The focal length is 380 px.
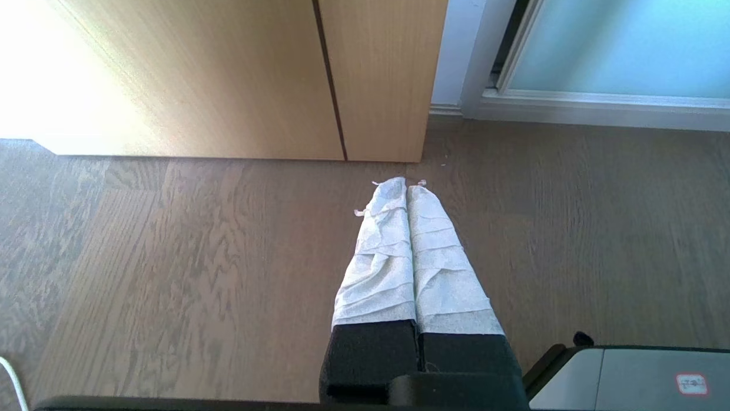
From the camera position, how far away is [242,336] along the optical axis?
0.700 metres

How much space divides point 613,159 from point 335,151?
0.593 meters

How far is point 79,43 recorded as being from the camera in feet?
1.731

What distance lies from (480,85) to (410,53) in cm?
28.8

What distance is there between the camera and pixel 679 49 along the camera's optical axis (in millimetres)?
654

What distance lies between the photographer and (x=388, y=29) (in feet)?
1.579

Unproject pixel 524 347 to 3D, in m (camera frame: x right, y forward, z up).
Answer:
(0.286, 0.668, -0.252)

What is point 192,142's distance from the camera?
77.2cm

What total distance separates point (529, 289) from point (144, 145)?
2.702 ft

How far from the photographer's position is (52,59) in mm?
561

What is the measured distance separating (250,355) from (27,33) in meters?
0.588

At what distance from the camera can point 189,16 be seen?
1.558ft

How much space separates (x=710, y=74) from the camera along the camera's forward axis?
0.701m

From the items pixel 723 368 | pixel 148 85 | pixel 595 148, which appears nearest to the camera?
pixel 723 368

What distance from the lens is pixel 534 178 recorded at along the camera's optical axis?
0.793 m

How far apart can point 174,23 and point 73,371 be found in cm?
64.0

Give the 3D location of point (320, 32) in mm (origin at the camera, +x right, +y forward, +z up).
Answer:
(-57, 495, 226)

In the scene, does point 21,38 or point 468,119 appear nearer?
point 21,38

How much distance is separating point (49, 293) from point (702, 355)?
3.470 ft

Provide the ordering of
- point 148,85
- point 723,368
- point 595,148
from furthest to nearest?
point 595,148 → point 148,85 → point 723,368

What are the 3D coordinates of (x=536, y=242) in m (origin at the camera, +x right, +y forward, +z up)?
(0.339, 0.742, -0.072)

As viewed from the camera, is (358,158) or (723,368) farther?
(358,158)

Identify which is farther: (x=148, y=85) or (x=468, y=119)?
(x=468, y=119)
